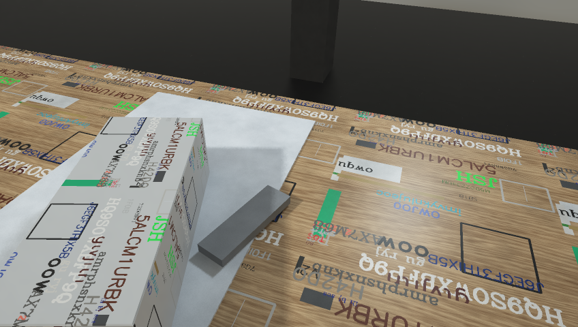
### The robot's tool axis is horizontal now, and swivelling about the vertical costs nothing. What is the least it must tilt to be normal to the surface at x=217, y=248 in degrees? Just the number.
90

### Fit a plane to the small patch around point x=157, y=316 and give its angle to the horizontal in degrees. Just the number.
90

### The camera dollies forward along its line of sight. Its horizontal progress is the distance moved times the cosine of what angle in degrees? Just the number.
37

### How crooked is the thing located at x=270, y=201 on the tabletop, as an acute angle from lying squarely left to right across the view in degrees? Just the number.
54

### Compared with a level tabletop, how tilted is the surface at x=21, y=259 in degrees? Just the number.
0

